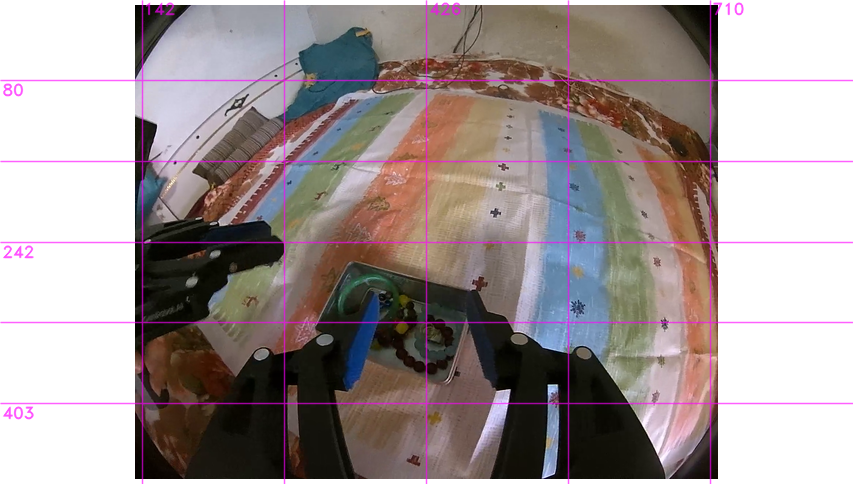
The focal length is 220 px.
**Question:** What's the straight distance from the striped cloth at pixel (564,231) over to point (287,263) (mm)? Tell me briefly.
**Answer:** Approximately 439 millimeters.

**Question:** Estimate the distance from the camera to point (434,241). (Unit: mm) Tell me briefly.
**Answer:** Depth: 317 millimeters.

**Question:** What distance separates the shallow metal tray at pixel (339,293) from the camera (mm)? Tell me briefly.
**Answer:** Close to 225 millimeters.

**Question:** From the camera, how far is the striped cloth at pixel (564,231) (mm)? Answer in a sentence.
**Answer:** Its depth is about 291 millimeters.

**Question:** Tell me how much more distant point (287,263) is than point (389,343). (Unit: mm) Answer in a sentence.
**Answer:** Depth difference is 75 millimeters.

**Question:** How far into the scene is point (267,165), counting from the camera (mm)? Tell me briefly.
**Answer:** Maybe 530 millimeters.

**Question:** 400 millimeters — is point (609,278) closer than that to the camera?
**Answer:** Yes

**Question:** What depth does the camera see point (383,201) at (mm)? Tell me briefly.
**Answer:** About 371 millimeters from the camera.

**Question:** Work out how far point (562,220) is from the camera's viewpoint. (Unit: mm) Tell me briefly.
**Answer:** 301 millimeters, roughly.

